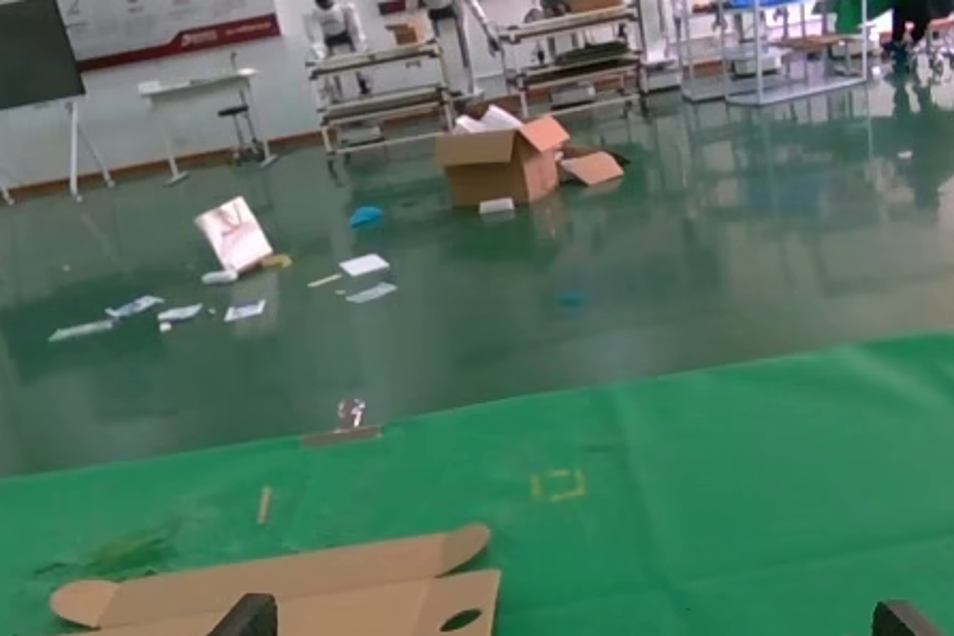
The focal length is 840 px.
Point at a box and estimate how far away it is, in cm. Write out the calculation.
Pixel: (489, 165)
Endpoints: (446, 177), (555, 156)
Span in the image = √((555 - 446)² + (177 - 156)²) = 111 px
Physical span ≈ 59.0 cm
Distance = focal length × physical span / span in the image = 840 × 59.0 / 111 = 446.5 cm
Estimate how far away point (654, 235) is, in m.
3.90
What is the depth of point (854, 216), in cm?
374.1
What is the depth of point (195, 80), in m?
6.41
